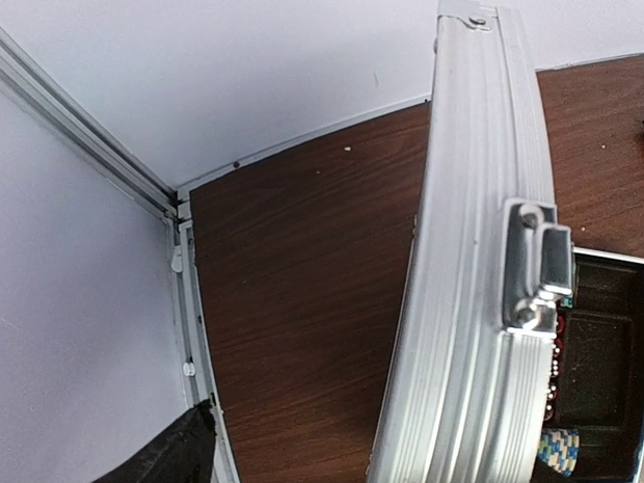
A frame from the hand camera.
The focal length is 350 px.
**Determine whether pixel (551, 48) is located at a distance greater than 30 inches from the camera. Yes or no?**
No

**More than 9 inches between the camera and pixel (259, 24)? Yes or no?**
Yes

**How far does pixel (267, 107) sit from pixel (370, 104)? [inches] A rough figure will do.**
5

